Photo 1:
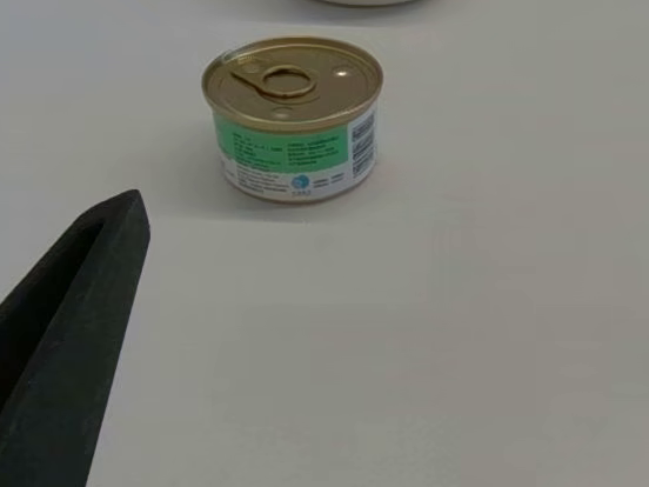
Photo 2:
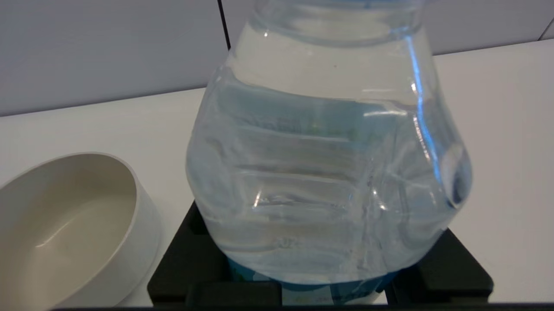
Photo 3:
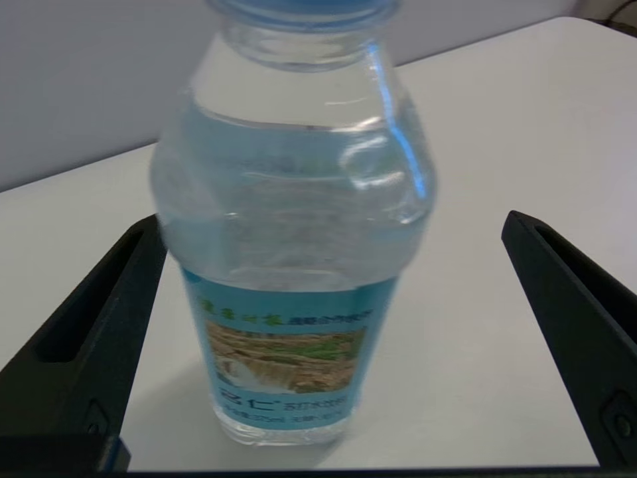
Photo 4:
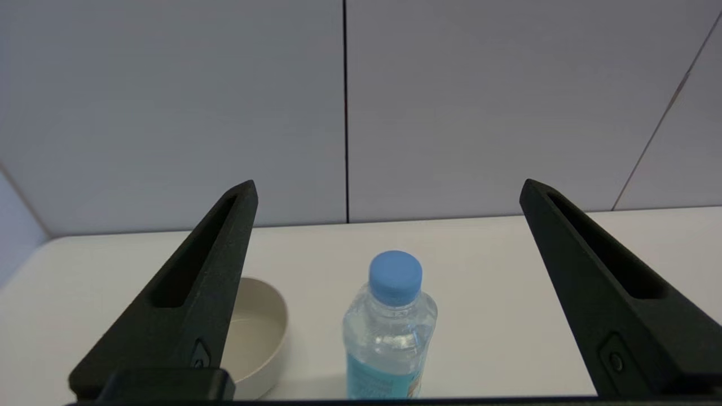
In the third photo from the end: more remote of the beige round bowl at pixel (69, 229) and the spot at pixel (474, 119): The spot at pixel (474, 119)
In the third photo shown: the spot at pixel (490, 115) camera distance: 363 mm
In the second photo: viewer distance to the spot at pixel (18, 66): 311 mm
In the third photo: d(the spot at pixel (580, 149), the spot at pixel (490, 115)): 74 mm
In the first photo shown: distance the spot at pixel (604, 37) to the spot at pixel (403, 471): 284 mm
